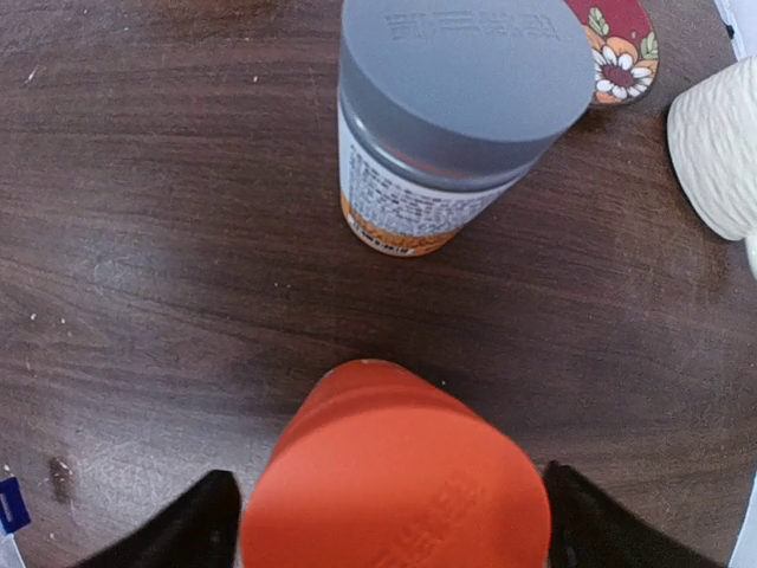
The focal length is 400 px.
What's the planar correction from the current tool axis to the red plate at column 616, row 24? Right by 145 mm, up by 160 mm
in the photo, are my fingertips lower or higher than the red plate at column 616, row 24 Lower
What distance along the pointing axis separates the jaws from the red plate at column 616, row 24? Approx. 175 mm
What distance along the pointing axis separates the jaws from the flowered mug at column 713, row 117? Approx. 109 mm
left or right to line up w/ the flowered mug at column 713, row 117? Right
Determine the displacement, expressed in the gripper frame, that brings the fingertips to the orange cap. Left by 1 mm, up by 39 mm, back by 25 mm
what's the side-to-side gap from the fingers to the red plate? Right by 145 mm
